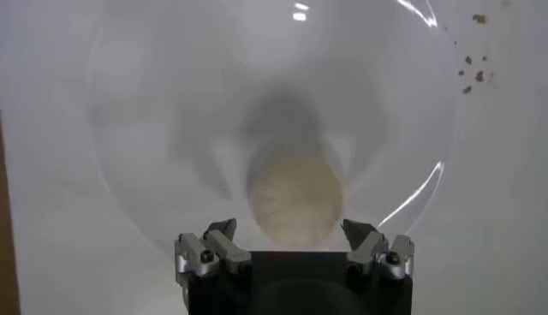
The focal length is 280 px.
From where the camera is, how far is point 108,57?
0.751 feet

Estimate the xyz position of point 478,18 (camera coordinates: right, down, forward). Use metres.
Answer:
(0.195, -0.136, 0.270)

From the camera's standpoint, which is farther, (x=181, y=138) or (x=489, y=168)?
(x=489, y=168)

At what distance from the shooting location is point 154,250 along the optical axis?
253mm

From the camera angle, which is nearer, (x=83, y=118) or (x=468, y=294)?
(x=83, y=118)

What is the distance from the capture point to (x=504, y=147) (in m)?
0.281

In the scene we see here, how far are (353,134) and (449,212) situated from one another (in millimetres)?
130

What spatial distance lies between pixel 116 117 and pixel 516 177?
389 millimetres

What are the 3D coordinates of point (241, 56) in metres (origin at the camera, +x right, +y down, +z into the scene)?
(-0.032, -0.091, 0.248)

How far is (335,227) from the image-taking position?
0.265 metres

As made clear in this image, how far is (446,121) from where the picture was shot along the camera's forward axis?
10.56 inches

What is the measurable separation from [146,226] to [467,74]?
1.102 ft

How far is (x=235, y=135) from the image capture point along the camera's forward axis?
0.252m

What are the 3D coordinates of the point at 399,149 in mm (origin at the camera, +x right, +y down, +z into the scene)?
(114, -9, 261)

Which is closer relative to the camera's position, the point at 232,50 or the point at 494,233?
the point at 232,50

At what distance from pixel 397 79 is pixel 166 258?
266mm

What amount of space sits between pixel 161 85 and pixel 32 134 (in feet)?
0.386

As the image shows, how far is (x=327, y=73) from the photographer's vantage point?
255mm

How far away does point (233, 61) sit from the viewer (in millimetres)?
247

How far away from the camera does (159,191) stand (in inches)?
9.77

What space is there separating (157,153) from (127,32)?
10.2 centimetres
